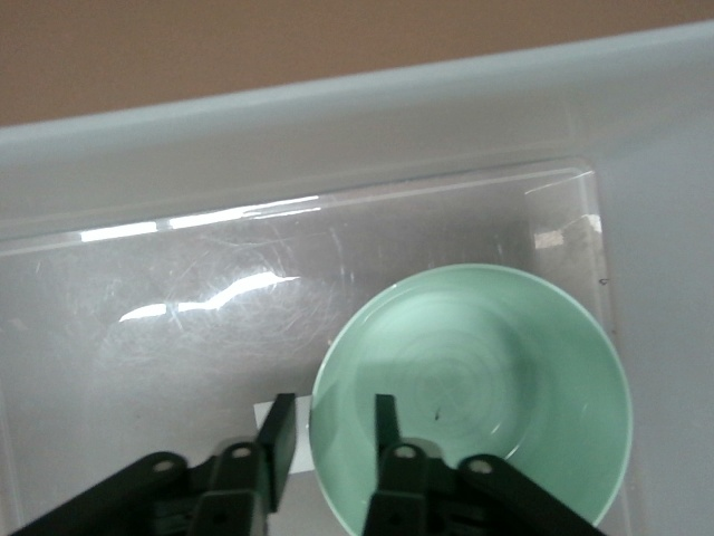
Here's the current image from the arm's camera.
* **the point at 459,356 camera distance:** 0.205 m.
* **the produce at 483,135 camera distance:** Not in frame.
